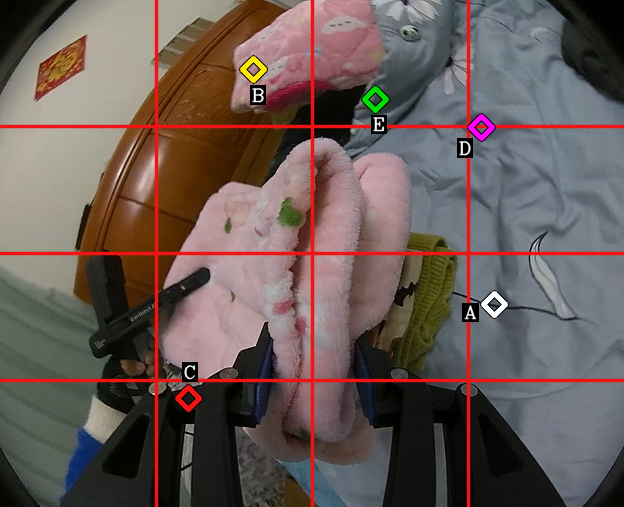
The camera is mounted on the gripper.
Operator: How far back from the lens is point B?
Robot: 0.370 m
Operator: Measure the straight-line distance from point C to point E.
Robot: 0.436 m
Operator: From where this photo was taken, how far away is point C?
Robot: 0.064 m
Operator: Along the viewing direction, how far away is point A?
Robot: 0.178 m
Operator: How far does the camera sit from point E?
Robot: 0.315 m
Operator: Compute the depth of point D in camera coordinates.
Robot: 0.188 m
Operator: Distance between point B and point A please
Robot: 0.580 m
